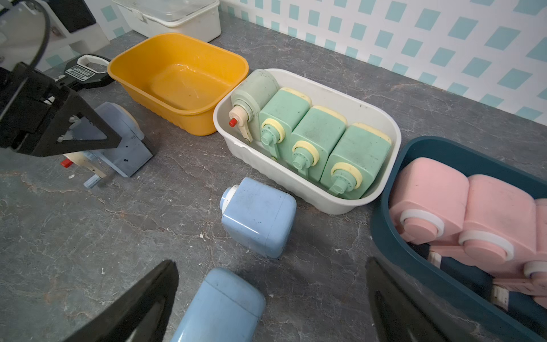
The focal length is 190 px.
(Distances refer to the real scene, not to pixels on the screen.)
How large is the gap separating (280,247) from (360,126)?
0.17m

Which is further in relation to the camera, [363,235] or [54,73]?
[54,73]

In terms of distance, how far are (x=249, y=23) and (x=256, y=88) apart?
43.0cm

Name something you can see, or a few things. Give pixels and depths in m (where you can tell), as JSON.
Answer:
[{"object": "navy tub", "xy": [390, 237], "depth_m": 0.194}, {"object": "white tub", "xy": [296, 192]}]

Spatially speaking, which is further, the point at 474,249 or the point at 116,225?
the point at 116,225

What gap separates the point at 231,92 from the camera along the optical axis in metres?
0.30

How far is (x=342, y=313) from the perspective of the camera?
0.21 meters

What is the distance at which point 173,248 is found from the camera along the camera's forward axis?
24.5 cm

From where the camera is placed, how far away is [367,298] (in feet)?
0.70

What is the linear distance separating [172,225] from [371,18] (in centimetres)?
55.1

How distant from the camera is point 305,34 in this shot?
539 mm

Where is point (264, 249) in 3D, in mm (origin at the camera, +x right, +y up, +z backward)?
(-5, -77, -189)

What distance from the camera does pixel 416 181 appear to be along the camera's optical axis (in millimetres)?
201

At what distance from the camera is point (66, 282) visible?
0.23 meters

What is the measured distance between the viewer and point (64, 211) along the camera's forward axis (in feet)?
0.89

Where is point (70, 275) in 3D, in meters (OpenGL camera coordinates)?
(-0.239, -0.124, -0.230)

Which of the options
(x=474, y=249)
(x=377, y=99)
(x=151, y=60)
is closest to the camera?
(x=474, y=249)

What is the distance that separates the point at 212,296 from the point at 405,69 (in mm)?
562
